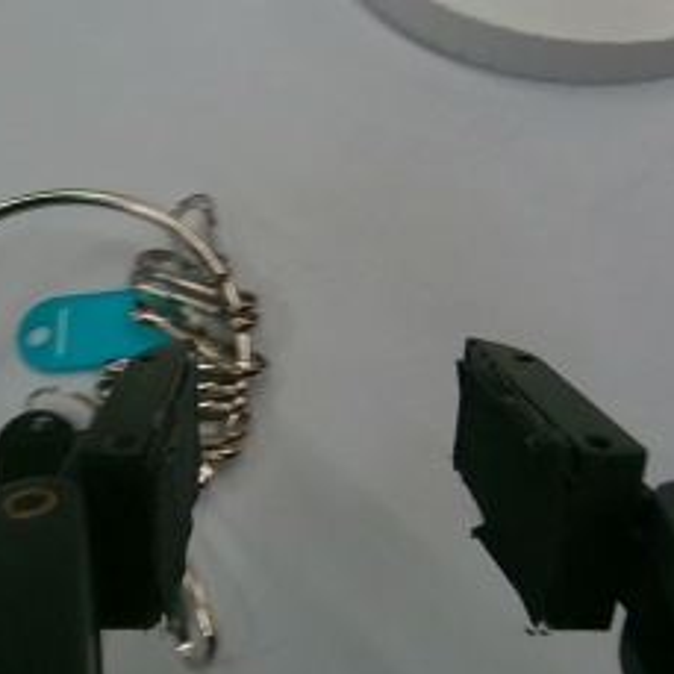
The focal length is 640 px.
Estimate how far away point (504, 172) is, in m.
0.189
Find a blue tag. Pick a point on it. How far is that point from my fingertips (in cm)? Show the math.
Where the fingertips would meet: pixel (326, 389), depth ≈ 11.2 cm
Blue tag: pixel (80, 331), depth ≈ 16.8 cm
Ahead = object depth − fingertip depth = 16.8 − 11.2 = 5.6 cm
Right of the fingertips ≈ -6.0 cm
Down from the fingertips ≈ -1.2 cm
Straight-line distance = √(ahead² + right² + down²) = √(5.6² + (-6.0)² + (-1.2)²) = 8.3 cm
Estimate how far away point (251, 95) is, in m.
0.204
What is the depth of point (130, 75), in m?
0.210
